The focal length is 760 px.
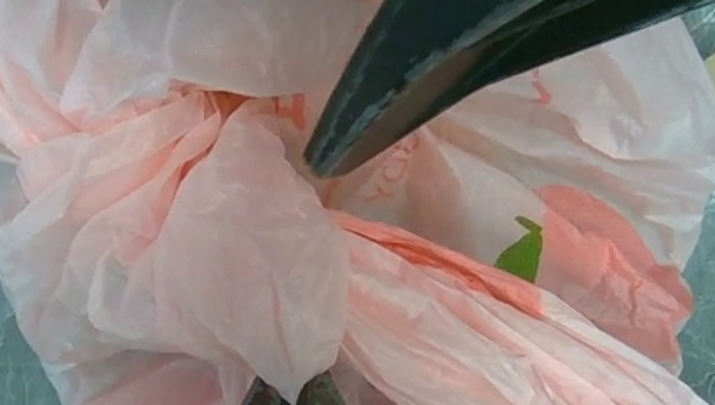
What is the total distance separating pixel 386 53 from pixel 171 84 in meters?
0.050

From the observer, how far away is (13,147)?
5.71 inches

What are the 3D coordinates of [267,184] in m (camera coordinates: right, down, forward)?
(-0.015, -0.003, 0.127)

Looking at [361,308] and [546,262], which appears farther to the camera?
[546,262]

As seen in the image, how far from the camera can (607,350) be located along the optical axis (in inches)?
6.00

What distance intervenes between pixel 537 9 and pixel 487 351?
0.223 feet

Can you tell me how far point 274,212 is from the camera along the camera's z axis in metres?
0.126

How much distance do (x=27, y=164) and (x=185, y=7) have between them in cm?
4.1

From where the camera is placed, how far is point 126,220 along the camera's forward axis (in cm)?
13.0

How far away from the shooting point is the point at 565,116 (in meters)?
0.177

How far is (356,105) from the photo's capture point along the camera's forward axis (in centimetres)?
10.7

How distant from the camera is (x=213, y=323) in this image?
0.121 meters

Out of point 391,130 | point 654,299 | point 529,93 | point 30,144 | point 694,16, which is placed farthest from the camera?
point 694,16

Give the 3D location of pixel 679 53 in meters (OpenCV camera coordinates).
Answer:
(0.073, -0.034, 0.182)

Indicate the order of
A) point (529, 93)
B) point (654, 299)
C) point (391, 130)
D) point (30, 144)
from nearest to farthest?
point (391, 130), point (30, 144), point (529, 93), point (654, 299)

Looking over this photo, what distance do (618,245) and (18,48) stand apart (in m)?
0.145

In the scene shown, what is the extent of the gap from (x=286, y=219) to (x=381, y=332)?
1.13 inches

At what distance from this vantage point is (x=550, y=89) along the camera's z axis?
0.175 meters

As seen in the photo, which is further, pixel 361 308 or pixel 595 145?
pixel 595 145

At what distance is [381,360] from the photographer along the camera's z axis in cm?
13.7

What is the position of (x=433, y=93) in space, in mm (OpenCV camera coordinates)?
(11, -15, 111)

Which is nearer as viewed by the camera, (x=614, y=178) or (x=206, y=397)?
(x=206, y=397)

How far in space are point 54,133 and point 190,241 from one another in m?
0.037
